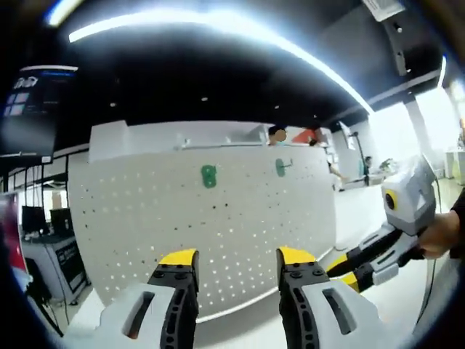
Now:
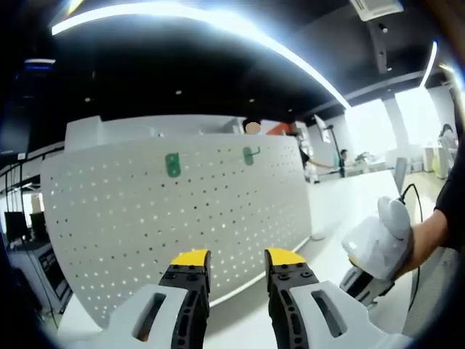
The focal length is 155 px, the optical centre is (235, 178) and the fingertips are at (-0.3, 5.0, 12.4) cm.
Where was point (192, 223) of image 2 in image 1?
[225, 233]
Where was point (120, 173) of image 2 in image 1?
[155, 182]
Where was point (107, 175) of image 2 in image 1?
[141, 184]
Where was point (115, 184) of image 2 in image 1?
[150, 193]
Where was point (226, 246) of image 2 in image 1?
[255, 254]
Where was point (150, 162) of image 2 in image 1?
[186, 173]
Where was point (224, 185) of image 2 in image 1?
[256, 197]
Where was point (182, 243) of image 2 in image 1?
[213, 252]
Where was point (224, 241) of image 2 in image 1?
[253, 249]
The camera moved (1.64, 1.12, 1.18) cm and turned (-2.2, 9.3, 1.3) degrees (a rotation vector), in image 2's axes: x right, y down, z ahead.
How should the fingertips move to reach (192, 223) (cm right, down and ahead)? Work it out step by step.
In image 1: (225, 233)
Lens distortion: small
With the camera's turn undone = (225, 233) rotated by (2.2, -9.3, -1.3) degrees = (201, 228)
Shift in x = 201 − 192 = 9 px, too small to triangulate
Depth by eye ≈ 27.1 cm
Right of the camera ≈ -8.1 cm
Down from the camera ≈ 8.4 cm
Offset = (right, down, depth) − fingertips = (-8.1, 8.4, 27.1) − (-0.3, 5.0, 12.4) = (-7.8, 3.4, 14.7) cm
Between the fingers? no
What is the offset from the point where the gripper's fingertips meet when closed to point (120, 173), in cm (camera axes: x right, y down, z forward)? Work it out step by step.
In image 1: (155, 182)
Lens distortion: too large to triangulate
Depth by eye ≈ 20.8 cm
Right of the camera ≈ -19.5 cm
Down from the camera ≈ -0.8 cm
Offset = (right, down, depth) − fingertips = (-19.5, -0.8, 20.8) − (-0.3, 5.0, 12.4) = (-19.2, -5.8, 8.4) cm
Between the fingers? no
